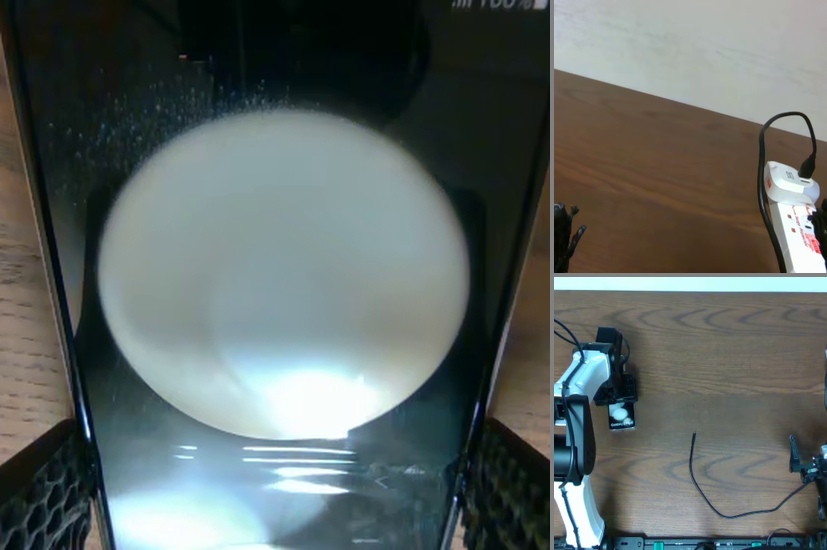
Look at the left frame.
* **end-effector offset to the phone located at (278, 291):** 0.0 in to the right, 1.5 in up, 0.2 in back.
